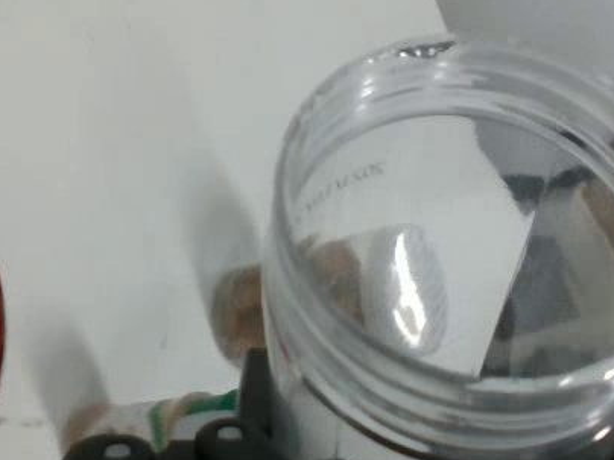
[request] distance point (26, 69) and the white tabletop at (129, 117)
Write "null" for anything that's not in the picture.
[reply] roughly 0.067 m
